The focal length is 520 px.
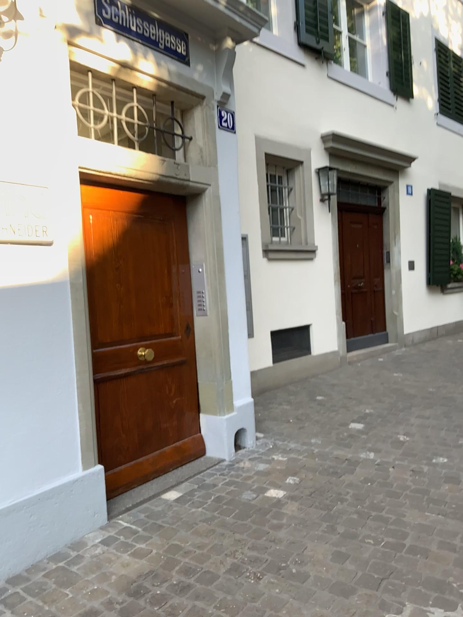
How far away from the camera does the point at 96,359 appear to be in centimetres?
298

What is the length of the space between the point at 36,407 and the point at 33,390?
81 millimetres

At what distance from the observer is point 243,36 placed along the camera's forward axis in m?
3.60

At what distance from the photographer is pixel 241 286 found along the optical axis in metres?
3.83

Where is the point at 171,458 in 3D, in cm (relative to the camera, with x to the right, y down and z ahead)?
(-38, 101, 332)

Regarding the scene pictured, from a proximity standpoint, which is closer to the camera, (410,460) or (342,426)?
(410,460)

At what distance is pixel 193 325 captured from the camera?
11.6 ft

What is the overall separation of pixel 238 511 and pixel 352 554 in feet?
2.13

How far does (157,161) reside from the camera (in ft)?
10.1

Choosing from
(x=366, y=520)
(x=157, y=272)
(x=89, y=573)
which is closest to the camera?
(x=89, y=573)

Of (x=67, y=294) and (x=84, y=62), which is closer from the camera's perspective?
(x=67, y=294)

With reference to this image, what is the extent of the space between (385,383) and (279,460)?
1.97 meters

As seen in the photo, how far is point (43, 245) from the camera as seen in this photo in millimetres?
2443

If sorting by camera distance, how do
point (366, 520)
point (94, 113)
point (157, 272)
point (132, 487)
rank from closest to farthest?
point (366, 520)
point (132, 487)
point (157, 272)
point (94, 113)

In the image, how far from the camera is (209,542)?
93.4 inches

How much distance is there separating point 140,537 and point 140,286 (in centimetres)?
145

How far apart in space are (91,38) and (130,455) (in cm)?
235

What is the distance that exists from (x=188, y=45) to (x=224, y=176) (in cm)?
86

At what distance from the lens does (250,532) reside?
2.44 metres

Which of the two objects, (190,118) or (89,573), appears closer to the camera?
(89,573)

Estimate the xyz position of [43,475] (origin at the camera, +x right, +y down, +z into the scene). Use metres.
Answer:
(-0.88, 0.81, 2.42)

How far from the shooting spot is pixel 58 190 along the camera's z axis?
8.28 feet

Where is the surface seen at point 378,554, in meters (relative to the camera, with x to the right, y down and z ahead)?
(0.64, 1.08, 2.21)
